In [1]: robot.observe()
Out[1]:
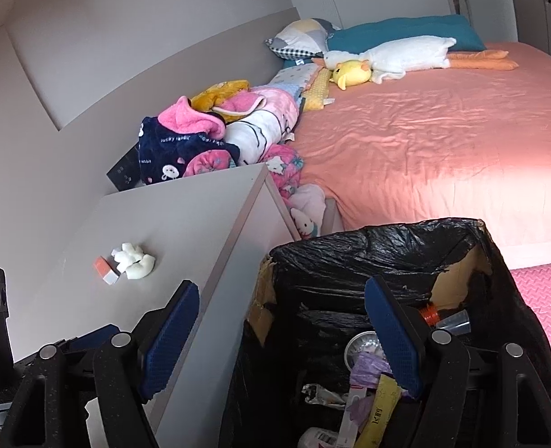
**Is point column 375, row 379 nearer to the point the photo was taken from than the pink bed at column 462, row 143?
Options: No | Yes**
Yes

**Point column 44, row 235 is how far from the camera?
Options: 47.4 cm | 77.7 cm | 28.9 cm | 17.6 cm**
47.4 cm

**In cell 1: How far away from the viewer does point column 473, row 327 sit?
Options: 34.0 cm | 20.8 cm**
34.0 cm

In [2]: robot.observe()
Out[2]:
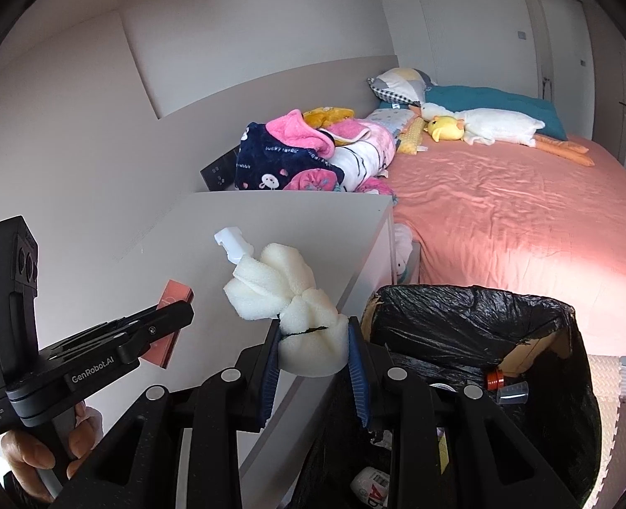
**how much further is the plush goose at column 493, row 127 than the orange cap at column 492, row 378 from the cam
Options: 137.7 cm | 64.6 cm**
64.6 cm

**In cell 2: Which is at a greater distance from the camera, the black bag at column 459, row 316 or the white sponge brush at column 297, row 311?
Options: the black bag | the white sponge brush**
the black bag

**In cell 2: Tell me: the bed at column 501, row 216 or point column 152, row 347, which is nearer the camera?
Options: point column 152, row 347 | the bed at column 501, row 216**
point column 152, row 347

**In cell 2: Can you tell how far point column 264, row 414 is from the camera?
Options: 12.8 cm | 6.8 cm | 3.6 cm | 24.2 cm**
6.8 cm

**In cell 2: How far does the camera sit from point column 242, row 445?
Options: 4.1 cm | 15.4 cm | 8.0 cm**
15.4 cm

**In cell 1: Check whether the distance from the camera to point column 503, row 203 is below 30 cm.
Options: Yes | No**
No

